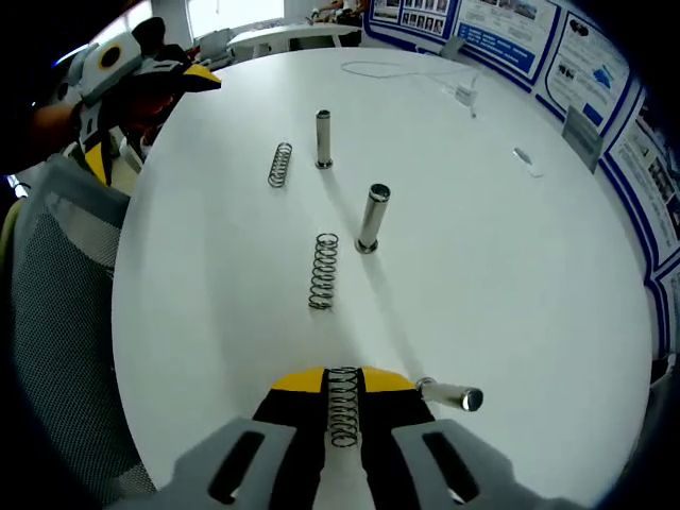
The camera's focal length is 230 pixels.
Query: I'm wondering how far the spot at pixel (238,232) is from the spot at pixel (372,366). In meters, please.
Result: around 0.141 m
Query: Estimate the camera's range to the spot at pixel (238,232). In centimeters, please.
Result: around 16.5 cm
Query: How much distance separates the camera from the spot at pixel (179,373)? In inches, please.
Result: around 4.5 in
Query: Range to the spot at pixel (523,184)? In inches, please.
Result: around 8.7 in
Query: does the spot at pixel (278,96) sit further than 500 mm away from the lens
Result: no
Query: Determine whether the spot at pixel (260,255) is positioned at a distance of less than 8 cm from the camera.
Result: no
